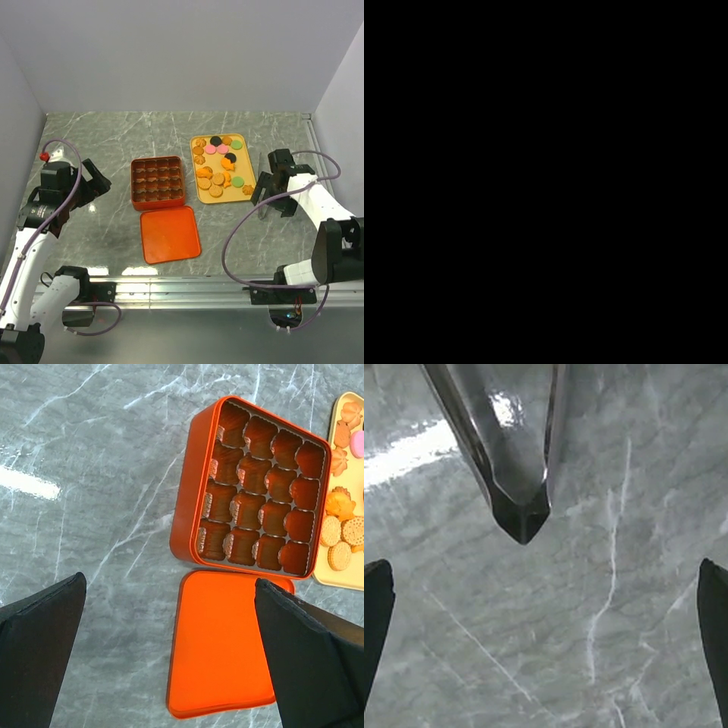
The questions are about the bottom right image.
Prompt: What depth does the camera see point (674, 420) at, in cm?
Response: ~18.3 cm

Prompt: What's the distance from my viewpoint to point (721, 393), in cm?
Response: ~17.7 cm

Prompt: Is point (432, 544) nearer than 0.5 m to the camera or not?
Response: yes

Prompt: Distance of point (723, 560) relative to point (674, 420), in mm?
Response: ~69 mm

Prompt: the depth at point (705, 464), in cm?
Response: ~19.4 cm

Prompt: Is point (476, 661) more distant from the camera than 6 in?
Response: yes

